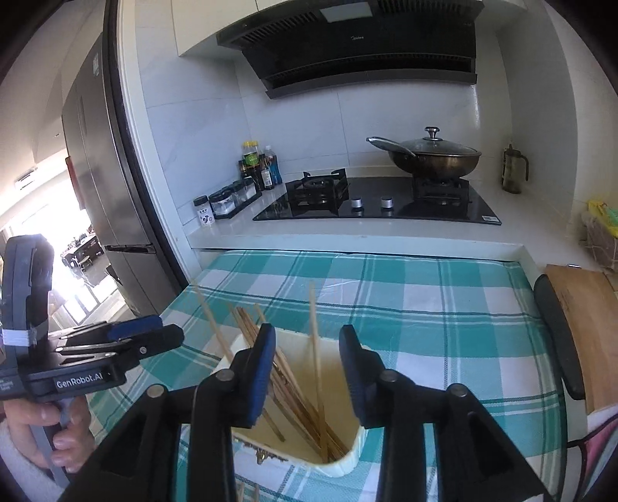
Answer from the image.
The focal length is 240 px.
Question: Compute the depth of the point at (413, 112) in camera coordinates. Answer in centimeters. A rough figure will do.
Answer: 75

Question: Taking depth into account, what's the distance between the point at (232, 147) and the point at (413, 112) in centimeters? A rough figure will do.
Answer: 81

Question: What's the distance to the point at (275, 308) from the camera position in centimeters? A rough figure will do.
Answer: 48

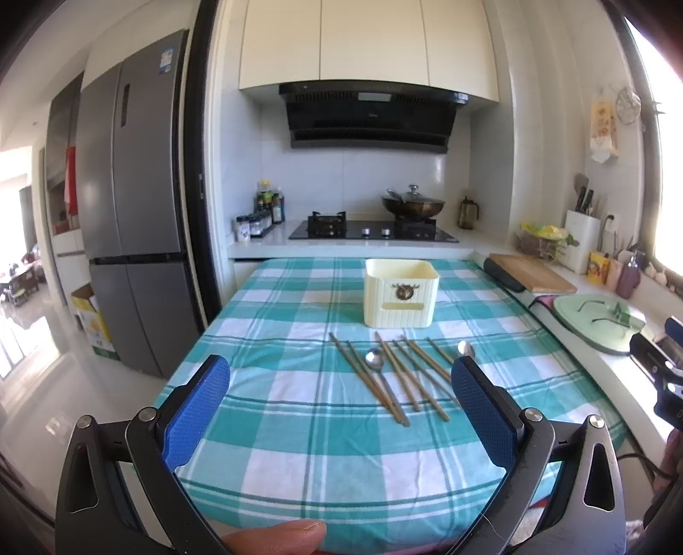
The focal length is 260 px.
Question: Compute the depth of the point at (193, 322) in camera coordinates. Answer in centimeters. A rough figure will do.
Answer: 108

Question: Taking depth into account, what's the distance between the point at (287, 267) and the point at (444, 185) in centimeters? A rough figure will do.
Answer: 109

Question: What's the distance to the point at (444, 185) from the camera position in centimeters? A rough figure will do.
Answer: 143

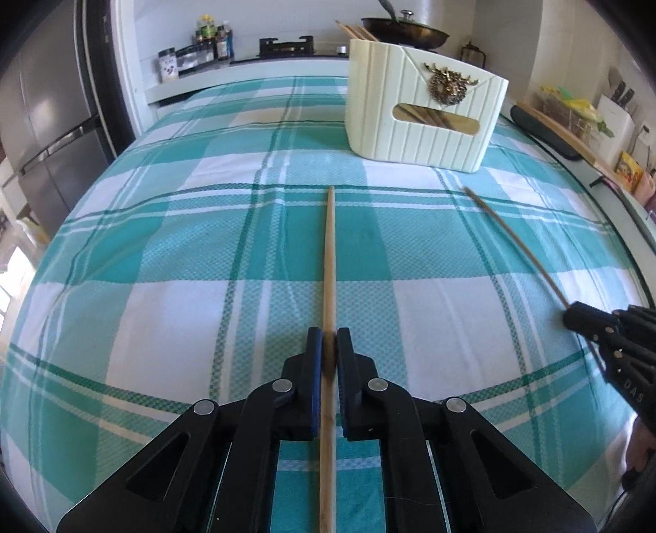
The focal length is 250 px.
Question: Compute the depth of the point at (525, 287) in camera coordinates. Answer in centimeters. A rough figure will do.
Answer: 15

Question: Taking depth into account, what's the distance between the point at (340, 116) and the point at (267, 424) in centimeters? A rough figure will do.
Answer: 38

Question: What's the distance to the point at (340, 116) from the camera position in centimeters? A rough figure will do.
Answer: 32

